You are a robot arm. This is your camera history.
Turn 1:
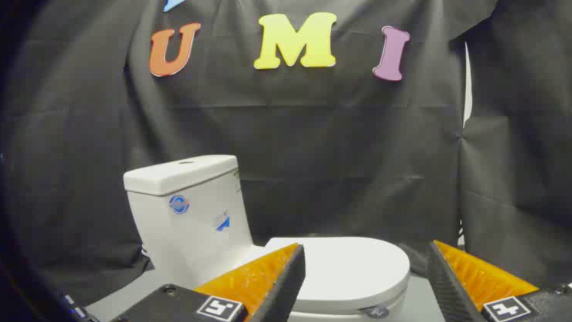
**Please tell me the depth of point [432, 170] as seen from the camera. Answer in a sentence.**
Its depth is about 101.5 centimeters.

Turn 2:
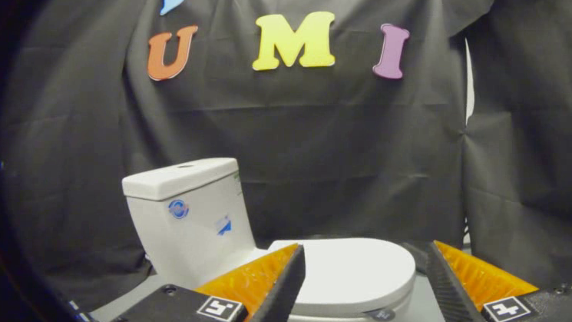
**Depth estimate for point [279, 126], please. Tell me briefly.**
About 117.3 centimeters from the camera.

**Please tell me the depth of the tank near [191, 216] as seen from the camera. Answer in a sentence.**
The camera is 51.5 centimeters from the tank near [191, 216].

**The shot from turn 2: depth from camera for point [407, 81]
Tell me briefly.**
Approximately 100.2 centimeters.

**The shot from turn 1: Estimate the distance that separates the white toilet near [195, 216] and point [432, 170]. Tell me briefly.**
102.4 centimeters or so.

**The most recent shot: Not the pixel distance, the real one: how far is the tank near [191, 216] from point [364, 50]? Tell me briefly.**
~104.3 centimeters

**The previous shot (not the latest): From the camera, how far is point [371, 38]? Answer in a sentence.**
That's 100.2 centimeters.

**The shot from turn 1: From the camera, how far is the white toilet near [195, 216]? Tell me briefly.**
Somewhere near 53.7 centimeters.

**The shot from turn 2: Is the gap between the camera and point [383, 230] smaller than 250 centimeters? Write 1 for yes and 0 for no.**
1

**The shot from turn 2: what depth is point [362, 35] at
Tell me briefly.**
Roughly 99.2 centimeters from the viewpoint.

